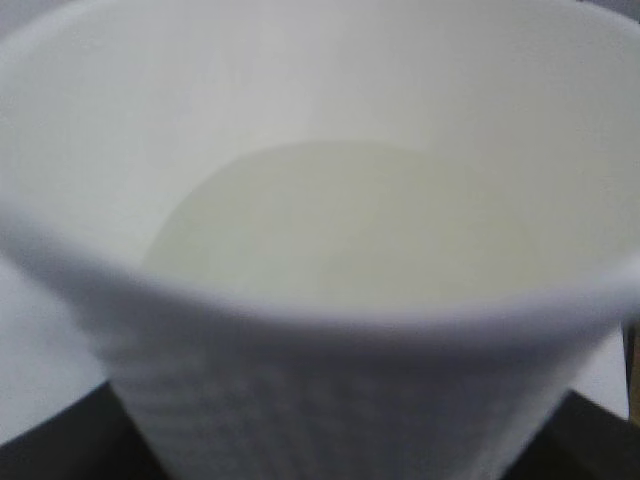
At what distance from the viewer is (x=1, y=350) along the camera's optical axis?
304mm

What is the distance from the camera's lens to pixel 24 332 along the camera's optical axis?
31.9cm

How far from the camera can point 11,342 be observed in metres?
0.311

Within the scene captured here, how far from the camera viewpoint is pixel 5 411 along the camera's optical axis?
0.897 feet

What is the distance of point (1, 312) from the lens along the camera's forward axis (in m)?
0.330

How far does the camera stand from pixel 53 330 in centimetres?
32.3

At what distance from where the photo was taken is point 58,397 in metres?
0.284

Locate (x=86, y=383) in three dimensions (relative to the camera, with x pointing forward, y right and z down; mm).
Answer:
(293, -140, 93)

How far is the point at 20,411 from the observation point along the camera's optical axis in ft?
0.901

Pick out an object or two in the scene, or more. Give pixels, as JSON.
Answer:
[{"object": "cup", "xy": [330, 251]}]
